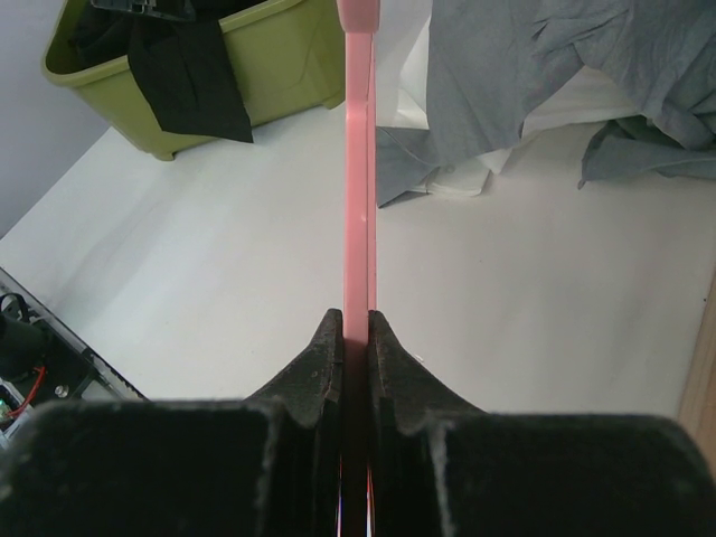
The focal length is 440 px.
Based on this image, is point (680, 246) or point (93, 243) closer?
point (680, 246)

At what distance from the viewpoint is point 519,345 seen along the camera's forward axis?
38.5 centimetres

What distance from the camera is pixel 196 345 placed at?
0.48m

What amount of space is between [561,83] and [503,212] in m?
0.18

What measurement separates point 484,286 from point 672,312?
15.5 centimetres

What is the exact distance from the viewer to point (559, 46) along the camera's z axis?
0.27 metres

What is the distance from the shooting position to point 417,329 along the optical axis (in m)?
0.42

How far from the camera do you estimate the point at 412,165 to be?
1.516 feet

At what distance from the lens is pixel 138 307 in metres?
0.53

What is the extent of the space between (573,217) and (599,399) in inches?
6.91

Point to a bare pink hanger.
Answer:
(358, 169)

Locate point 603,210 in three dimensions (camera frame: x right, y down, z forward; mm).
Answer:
(235, -56, 422)

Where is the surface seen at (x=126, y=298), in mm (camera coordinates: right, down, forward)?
(-290, 37, 537)

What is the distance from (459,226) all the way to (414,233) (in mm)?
47

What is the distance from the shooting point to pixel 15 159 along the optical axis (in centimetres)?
69.3

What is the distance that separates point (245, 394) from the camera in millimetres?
434

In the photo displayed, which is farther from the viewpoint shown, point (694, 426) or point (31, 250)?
point (31, 250)

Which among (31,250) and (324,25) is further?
(31,250)
